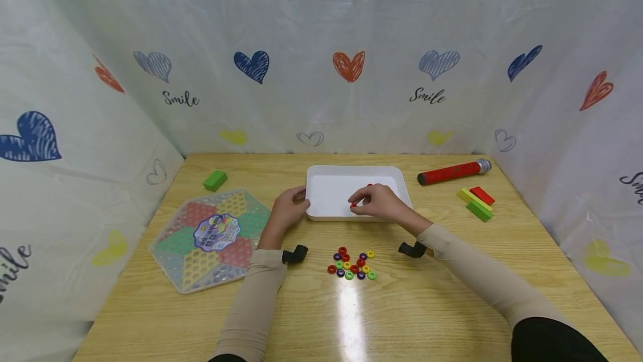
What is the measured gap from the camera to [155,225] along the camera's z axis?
0.56 metres

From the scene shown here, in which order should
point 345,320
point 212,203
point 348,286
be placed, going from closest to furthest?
point 345,320
point 348,286
point 212,203

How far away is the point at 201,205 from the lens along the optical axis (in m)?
0.60

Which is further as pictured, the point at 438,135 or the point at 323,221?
the point at 438,135

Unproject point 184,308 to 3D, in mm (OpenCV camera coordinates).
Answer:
(-271, 274, 454)

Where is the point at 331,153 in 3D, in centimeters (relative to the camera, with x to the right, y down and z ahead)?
(2.5, -10.3, 76.7)

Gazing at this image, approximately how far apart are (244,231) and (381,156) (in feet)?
1.61

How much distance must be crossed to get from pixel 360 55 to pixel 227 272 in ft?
1.91

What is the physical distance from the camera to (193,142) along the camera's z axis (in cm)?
69.8

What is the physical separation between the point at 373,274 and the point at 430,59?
53.5 cm

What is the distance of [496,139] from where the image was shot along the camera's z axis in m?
0.75

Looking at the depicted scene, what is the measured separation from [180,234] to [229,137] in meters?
0.32

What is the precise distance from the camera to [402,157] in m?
0.77

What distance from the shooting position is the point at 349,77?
536 mm

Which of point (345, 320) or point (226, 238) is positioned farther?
point (226, 238)

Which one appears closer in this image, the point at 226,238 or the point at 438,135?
the point at 226,238

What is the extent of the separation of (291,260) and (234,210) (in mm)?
210

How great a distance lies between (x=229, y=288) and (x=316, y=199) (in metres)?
0.29

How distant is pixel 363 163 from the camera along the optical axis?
74.6cm

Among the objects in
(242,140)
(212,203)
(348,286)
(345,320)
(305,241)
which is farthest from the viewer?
(242,140)

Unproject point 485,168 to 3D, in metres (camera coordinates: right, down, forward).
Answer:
(0.487, -0.043, 0.703)

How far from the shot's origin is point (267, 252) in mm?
450

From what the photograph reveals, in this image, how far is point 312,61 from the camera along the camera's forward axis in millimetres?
501
